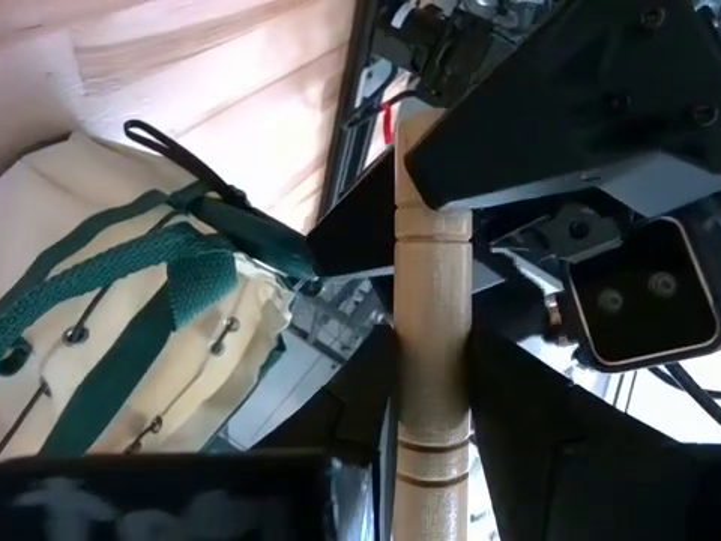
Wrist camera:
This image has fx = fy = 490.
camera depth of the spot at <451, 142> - 4.1 inches
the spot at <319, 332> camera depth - 150.4 inches
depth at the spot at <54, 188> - 9.3 inches
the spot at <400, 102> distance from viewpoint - 22.1 inches
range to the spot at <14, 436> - 8.3 inches
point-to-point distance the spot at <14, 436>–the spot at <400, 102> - 18.8 inches
